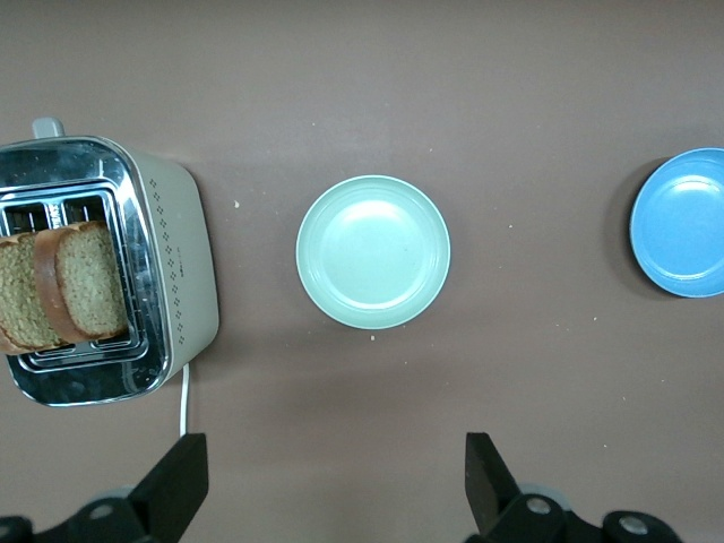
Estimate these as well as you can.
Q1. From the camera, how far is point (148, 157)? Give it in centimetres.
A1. Roughly 44.6 centimetres

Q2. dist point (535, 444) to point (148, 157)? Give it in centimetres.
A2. Roughly 62.3 centimetres

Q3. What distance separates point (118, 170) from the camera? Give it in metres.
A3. Roughly 0.390 metres

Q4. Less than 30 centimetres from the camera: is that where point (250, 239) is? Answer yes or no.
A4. No

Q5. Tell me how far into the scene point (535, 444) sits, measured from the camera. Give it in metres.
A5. Roughly 0.633 metres

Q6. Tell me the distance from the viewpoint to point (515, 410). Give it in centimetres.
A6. Roughly 62.5 centimetres

